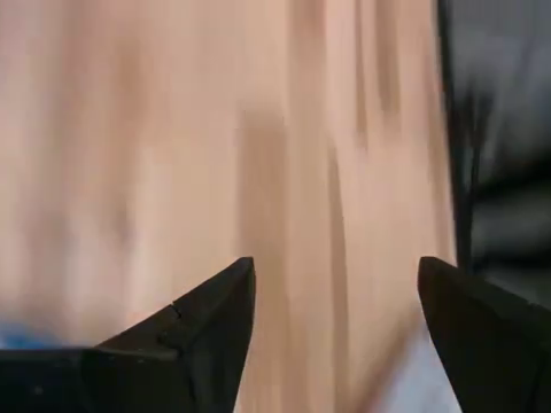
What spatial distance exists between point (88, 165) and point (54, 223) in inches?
2.34

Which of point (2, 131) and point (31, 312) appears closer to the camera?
point (31, 312)

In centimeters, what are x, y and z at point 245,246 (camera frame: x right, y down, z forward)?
(-2.9, 3.9, 37.1)

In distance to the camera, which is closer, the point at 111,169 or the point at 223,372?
the point at 223,372

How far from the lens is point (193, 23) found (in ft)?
1.381

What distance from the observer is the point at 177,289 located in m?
0.346

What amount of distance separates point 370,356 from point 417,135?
268 millimetres

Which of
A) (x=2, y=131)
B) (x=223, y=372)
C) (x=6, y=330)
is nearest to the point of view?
(x=223, y=372)

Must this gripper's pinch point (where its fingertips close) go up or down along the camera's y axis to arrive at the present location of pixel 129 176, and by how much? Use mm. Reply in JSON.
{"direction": "up", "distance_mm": 49}

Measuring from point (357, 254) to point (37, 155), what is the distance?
0.321 metres

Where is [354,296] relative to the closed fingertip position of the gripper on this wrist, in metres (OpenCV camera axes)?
(0.064, 0.074, 0.274)

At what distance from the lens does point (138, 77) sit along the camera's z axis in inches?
15.35

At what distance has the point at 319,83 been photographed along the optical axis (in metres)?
0.440

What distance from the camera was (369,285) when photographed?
38.9 centimetres

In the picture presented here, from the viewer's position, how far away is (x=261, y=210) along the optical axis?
0.384 meters

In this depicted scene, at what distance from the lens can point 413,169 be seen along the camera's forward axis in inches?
17.34

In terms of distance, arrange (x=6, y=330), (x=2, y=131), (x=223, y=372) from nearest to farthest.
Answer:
(x=223, y=372), (x=6, y=330), (x=2, y=131)

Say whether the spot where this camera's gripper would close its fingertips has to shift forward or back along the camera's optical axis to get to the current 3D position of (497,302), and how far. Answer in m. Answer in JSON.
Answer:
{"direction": "back", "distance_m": 0.036}

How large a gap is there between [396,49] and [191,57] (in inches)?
10.51

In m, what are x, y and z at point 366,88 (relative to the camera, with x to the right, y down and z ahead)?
(0.114, -0.146, 0.454)

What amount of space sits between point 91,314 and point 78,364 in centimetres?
33.0

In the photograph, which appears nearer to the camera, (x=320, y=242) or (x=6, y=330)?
(x=6, y=330)

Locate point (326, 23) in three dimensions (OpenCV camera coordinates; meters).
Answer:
(0.065, -0.231, 0.466)

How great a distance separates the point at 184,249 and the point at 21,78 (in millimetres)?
220

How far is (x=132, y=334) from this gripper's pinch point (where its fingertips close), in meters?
0.062

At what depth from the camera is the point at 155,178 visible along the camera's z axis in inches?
14.50

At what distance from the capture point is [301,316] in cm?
36.5
